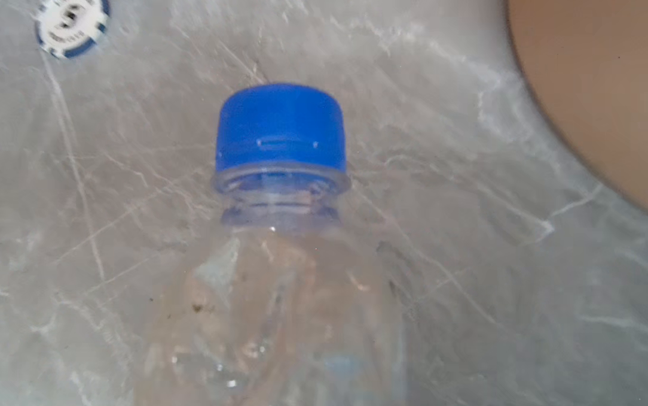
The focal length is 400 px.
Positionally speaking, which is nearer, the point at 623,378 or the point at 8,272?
the point at 623,378

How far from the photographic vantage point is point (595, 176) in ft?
0.50

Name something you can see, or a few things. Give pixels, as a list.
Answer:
- bottle (272,361)

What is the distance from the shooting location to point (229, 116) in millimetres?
90

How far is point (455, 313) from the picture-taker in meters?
0.14

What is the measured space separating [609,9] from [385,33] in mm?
79

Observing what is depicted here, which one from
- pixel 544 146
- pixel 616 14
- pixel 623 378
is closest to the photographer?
pixel 616 14

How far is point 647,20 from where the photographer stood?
106mm

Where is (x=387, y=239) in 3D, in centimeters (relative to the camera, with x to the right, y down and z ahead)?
(2.2, 1.3, 15.2)

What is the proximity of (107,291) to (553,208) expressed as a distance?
6.71 inches

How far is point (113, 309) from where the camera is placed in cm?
15.2

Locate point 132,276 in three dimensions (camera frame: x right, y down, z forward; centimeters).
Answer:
(-7.9, 2.8, 15.5)

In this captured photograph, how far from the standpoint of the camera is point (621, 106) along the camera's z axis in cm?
12.6

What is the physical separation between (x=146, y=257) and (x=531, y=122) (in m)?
0.16

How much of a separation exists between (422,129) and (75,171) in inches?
5.92

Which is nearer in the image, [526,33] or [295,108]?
[295,108]

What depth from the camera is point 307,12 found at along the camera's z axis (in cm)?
18.1

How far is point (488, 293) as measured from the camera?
14.5 centimetres
